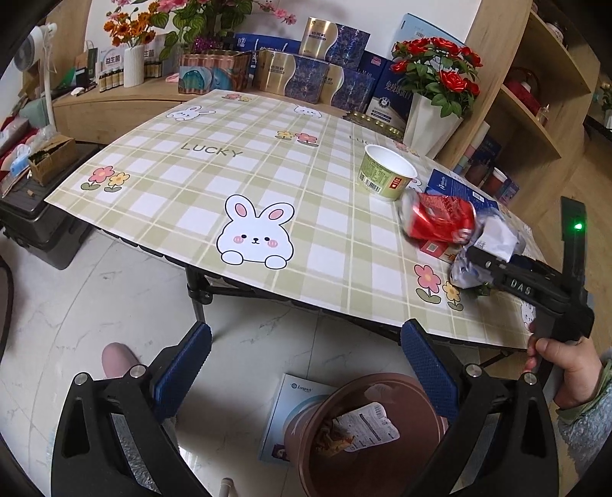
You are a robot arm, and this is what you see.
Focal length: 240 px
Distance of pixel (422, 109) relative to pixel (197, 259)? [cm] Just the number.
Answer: 71.4
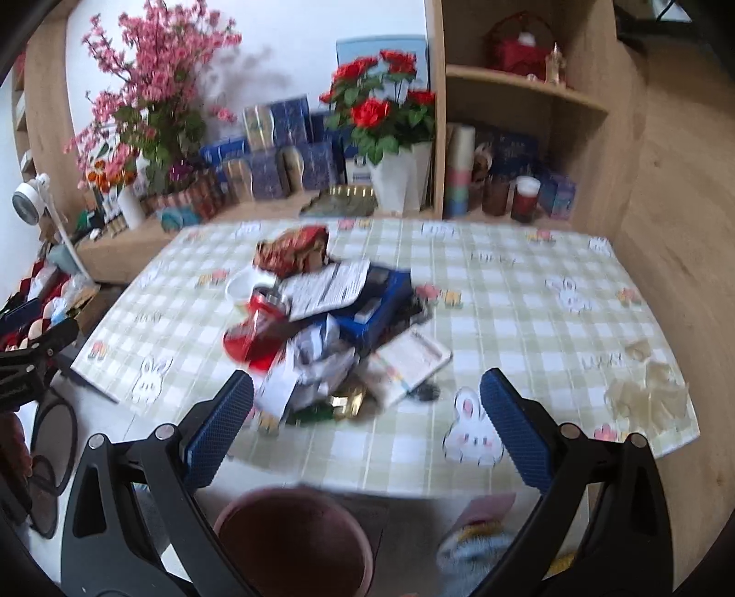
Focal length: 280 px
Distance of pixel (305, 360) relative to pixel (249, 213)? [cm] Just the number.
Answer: 71.9
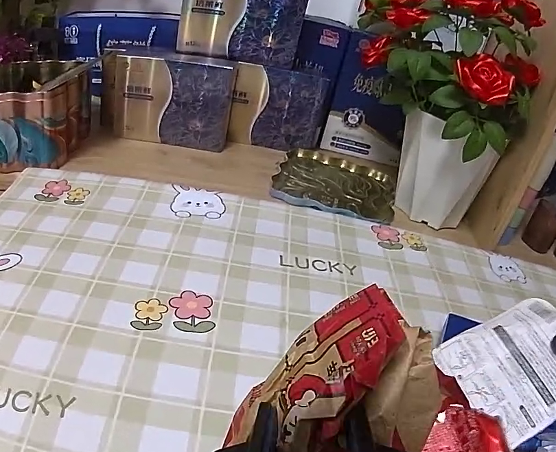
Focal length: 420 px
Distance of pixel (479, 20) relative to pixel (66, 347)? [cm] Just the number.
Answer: 59.9
